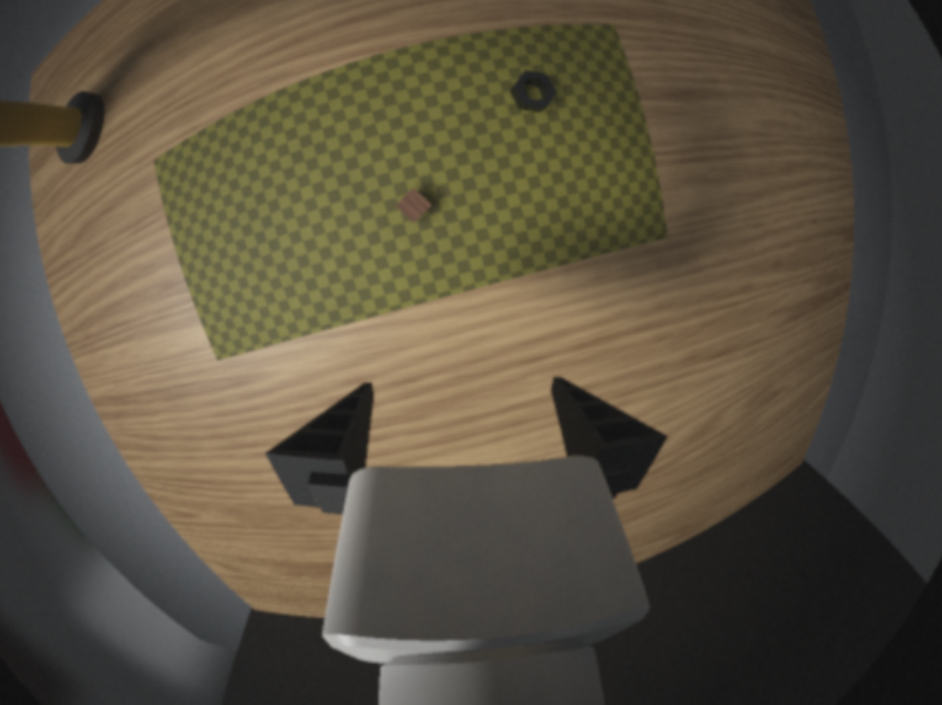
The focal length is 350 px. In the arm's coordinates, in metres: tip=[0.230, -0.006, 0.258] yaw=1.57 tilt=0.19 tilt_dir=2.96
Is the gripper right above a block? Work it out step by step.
Block: pixel (413, 206)
Spot straight below the gripper: (444, 297)
Gap right in the image: about -0.024 m
Gap up in the image: about 0.079 m
Image right, in the arm's axes = (cos(yaw), sin(yaw)) = (cos(1.57), sin(1.57)) = (0.001, 1.000)
Image up, in the arm's axes = (-sin(yaw), cos(yaw)) = (-1.000, 0.001)
Move = gap right * image right + gap up * image up = -0.024 * (0.001, 1.000) + 0.079 * (-1.000, 0.001) = (-0.079, -0.024) m
New position = tip + move = (0.230, -0.006) + (-0.079, -0.024) = (0.151, -0.030) m
Length of the move = sqrt((-0.079)^2 + (-0.024)^2) = 0.083 m
Lined up (within 0.02 m)? 0.083 >= 0.02, so no
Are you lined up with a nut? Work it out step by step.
Nut: pixel (540, 85)
Spot straight below the gripper: (444, 297)
Gap right in the image: about 0.083 m
Gap up in the image: about 0.185 m
Image right, in the arm's axes = (cos(yaw), sin(yaw)) = (cos(1.57), sin(1.57)) = (0.001, 1.000)
Image up, in the arm's axes = (-sin(yaw), cos(yaw)) = (-1.000, 0.001)
Move = gap right * image right + gap up * image up = 0.083 * (0.001, 1.000) + 0.185 * (-1.000, 0.001) = (-0.185, 0.083) m
New position = tip + move = (0.230, -0.006) + (-0.185, 0.083) = (0.045, 0.077) m
Length of the move = sqrt((-0.185)^2 + 0.083^2) = 0.203 m
Lined up (within 0.02 m)? 0.203 >= 0.02, so no
